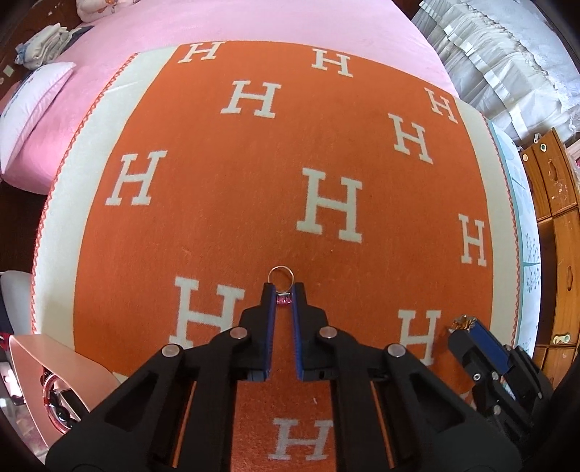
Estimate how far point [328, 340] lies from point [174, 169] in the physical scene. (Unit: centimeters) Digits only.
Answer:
14.4
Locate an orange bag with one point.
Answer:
Orange bag not visible.
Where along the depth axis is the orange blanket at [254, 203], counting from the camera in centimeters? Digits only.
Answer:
14.1
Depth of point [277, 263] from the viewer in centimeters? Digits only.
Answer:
13.3
